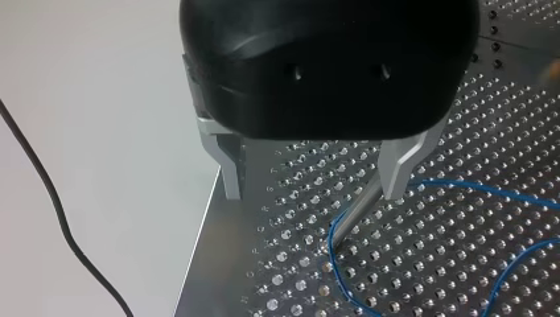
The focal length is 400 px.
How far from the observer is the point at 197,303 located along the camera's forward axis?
1.038 feet

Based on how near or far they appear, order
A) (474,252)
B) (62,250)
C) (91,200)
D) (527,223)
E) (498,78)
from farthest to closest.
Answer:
(498,78) → (527,223) → (474,252) → (91,200) → (62,250)

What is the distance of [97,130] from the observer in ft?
1.234

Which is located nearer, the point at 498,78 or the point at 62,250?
the point at 62,250

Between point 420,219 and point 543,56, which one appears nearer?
point 420,219

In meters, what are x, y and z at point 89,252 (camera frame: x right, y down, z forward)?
(-0.157, 0.066, 0.324)

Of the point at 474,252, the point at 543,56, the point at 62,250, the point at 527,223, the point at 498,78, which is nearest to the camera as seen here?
the point at 62,250

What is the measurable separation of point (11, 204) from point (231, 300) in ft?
0.655

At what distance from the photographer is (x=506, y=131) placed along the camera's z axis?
1.463ft

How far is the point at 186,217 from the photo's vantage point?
349 millimetres

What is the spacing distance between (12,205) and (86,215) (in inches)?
2.37

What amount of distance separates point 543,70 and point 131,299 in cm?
52.9

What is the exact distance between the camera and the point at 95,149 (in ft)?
1.201

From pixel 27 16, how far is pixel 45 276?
288mm

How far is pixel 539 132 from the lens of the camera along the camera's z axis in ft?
1.482

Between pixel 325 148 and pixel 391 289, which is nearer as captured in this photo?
pixel 391 289

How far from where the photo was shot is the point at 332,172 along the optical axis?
15.34 inches

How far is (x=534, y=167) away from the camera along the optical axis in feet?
1.405

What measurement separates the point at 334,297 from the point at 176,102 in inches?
9.48

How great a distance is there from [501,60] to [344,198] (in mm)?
294

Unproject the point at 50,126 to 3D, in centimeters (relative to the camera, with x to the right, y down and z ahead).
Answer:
(-21.5, -4.1, 37.1)

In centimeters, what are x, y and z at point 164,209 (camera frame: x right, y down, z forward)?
(-10.4, 3.3, 35.0)

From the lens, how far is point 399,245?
364mm
